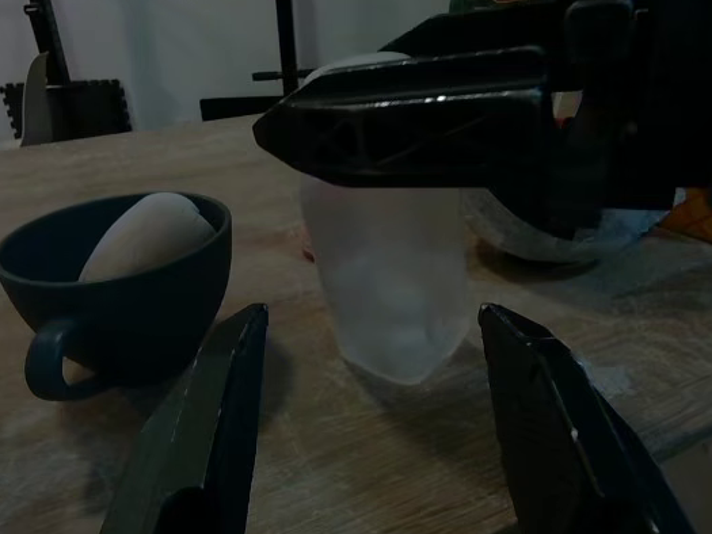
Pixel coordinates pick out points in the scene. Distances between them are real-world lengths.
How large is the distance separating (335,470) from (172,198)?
0.435 ft

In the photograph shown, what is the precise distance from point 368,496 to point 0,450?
0.139 meters

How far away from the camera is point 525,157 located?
0.100m

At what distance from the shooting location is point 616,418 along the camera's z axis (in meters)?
0.075

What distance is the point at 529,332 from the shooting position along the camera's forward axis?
0.091 meters

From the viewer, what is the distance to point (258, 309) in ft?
0.335

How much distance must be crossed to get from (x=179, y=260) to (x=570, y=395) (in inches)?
5.85

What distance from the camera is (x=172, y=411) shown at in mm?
72

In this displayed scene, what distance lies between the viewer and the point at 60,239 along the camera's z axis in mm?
242

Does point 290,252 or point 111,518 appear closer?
point 111,518

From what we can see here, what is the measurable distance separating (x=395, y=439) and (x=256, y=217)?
0.757ft

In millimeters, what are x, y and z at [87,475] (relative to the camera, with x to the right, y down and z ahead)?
(-95, 73, 187)

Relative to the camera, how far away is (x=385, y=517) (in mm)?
169

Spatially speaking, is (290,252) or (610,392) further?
(290,252)

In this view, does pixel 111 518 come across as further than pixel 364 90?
No

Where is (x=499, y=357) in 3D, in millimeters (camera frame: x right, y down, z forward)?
(26, 16, 98)

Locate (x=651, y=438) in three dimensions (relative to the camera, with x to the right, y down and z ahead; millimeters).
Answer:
(106, 61, 198)

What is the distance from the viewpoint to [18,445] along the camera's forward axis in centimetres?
19.9

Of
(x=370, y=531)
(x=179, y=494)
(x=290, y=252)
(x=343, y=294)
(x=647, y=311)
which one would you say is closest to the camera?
(x=179, y=494)

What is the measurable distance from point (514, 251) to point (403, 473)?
6.54 inches

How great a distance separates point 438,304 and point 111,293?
12.0 cm

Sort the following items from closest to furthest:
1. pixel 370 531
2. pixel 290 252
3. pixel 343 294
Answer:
pixel 370 531
pixel 343 294
pixel 290 252

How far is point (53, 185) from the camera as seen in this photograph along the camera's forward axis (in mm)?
490
